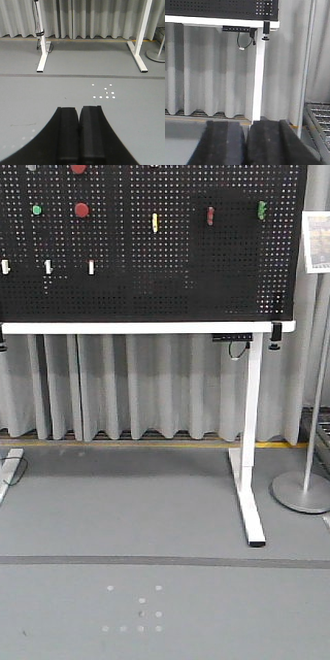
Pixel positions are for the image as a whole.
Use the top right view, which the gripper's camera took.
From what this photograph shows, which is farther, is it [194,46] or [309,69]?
[309,69]

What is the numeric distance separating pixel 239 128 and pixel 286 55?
2.169m

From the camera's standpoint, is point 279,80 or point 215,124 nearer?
point 215,124

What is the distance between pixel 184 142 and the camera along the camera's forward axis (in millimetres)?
2073

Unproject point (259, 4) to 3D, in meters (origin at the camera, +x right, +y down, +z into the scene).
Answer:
(0.055, -0.358, 1.458)

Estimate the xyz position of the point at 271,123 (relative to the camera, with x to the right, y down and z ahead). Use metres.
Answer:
(0.008, 0.015, 0.116)

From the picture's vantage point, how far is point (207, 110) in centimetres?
238.2

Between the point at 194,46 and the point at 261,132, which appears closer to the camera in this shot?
the point at 261,132

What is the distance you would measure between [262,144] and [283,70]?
2199mm

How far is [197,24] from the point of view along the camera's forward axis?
1463 millimetres

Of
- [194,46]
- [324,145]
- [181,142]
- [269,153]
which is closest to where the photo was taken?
[269,153]

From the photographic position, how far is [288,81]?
231.2cm

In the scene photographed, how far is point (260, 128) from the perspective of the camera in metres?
0.111

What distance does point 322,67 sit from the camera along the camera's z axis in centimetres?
240.9

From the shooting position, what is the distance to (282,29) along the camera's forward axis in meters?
2.180

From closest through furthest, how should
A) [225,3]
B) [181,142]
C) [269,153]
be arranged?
[269,153], [225,3], [181,142]

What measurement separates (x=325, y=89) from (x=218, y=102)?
820 millimetres

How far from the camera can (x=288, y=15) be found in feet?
7.098

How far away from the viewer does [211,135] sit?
0.344 ft

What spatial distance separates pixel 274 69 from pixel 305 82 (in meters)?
0.510

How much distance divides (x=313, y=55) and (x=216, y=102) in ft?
2.606

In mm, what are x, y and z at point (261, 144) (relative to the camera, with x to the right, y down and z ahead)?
(4, 19, 102)

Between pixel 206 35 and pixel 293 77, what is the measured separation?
680mm
